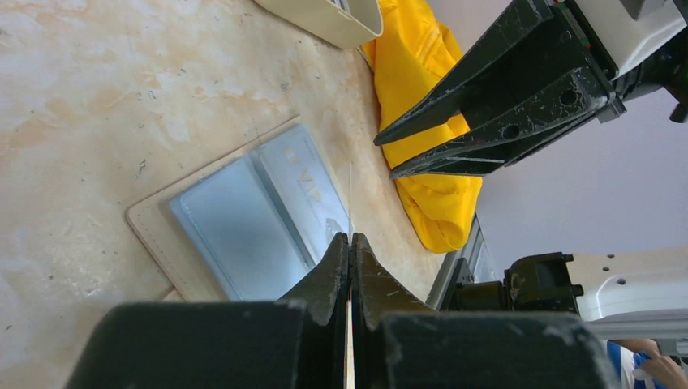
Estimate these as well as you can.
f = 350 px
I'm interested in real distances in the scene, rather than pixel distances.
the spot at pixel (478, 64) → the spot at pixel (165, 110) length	17.6 cm
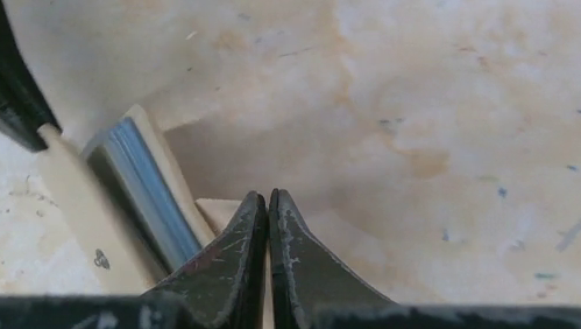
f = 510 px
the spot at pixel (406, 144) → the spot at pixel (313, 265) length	16.1 cm
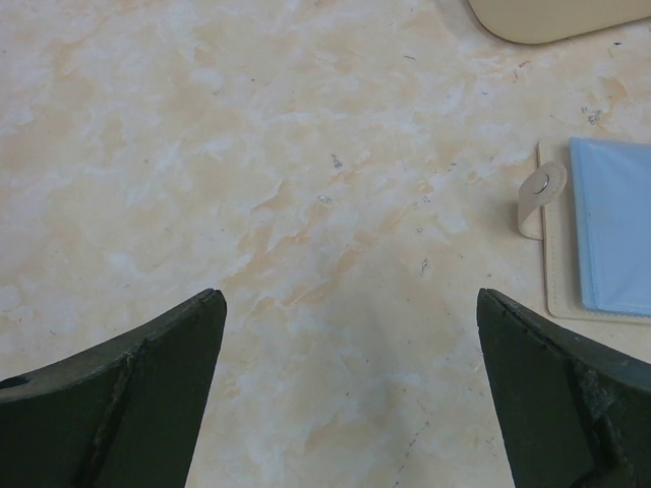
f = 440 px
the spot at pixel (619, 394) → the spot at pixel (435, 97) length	23.4 cm
